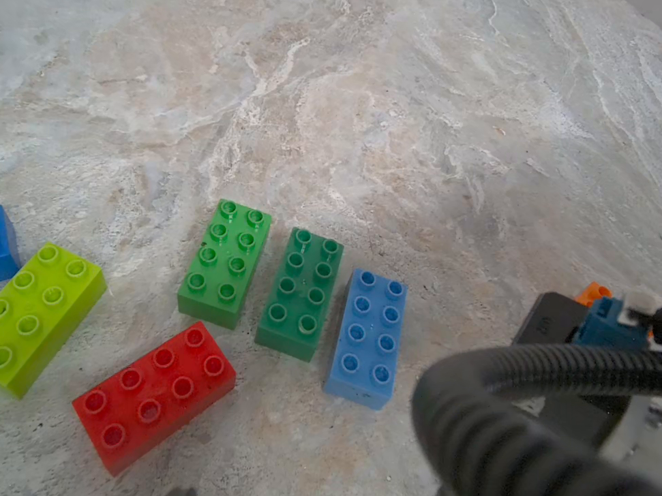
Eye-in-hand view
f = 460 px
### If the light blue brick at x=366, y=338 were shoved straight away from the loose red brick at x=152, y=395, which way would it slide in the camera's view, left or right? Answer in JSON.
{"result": "right"}

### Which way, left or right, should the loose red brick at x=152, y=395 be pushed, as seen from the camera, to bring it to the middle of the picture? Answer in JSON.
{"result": "right"}

